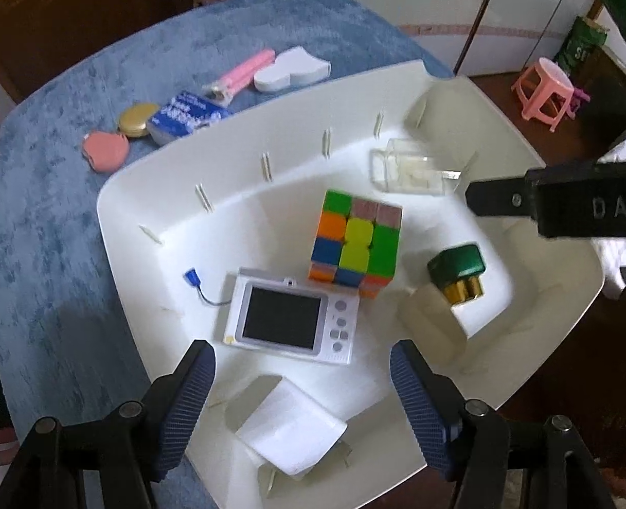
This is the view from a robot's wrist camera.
| nearer item, the point at <443, 265> vs the point at <470, 17> | the point at <443, 265> |
| Euclidean distance the point at <386, 35> to the point at <355, 230> | 35 centimeters |
| the point at <451, 208>-the point at <386, 35> closer to camera | the point at <451, 208> |
| the point at <355, 230> z-depth | 20 centimeters |
| the point at <336, 364> depth value | 20 centimeters |
| the point at <196, 150> z distance from camera | 19 centimeters |
| distance between the point at <451, 208> and the point at <196, 150> | 22 centimeters |
